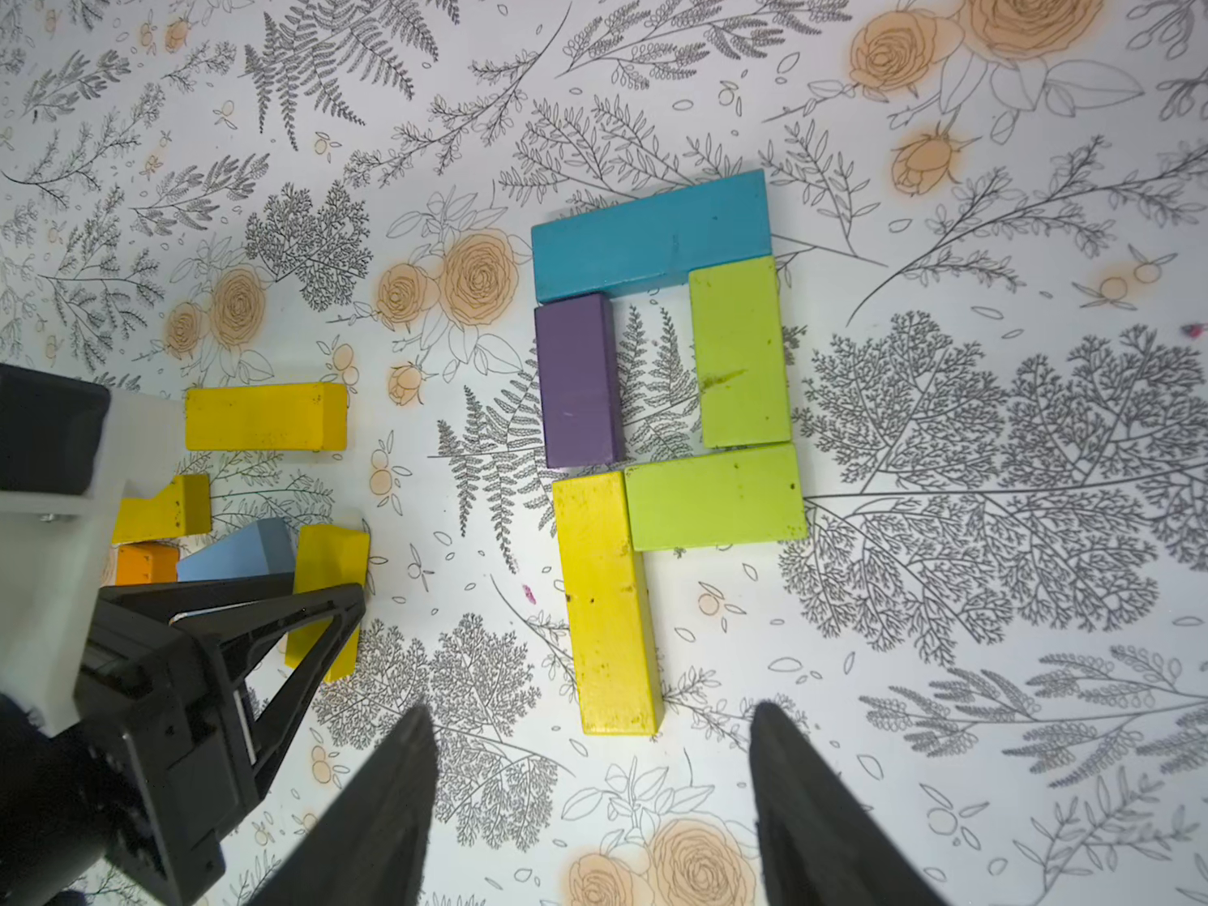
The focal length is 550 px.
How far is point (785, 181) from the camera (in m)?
0.202
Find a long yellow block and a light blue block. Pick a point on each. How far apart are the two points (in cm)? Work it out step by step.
Long yellow block: at (606, 613), depth ≈ 20.3 cm
Light blue block: at (623, 249), depth ≈ 20.6 cm
Gap in the image plane ≈ 12.7 cm
Depth gap = 20.6 - 20.3 = 0.3 cm
Distance = √(gap in the image plane² + depth gap²) = √(12.7² + 0.3²) = 12.7 cm
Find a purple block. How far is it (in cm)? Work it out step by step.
Location: (574, 326)
Opposite edges: (572, 298), (585, 465)
Size in the image = √((585 - 572)² + (465 - 298)²) = 168 px
Real size ≈ 6.1 cm
Distance = focal length × real size / size in the image = 550 × 6.1 / 168 = 20.0 cm
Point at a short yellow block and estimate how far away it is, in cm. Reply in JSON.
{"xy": [169, 515], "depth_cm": 28.1}
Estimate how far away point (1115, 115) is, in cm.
16.9
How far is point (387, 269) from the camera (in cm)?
26.0
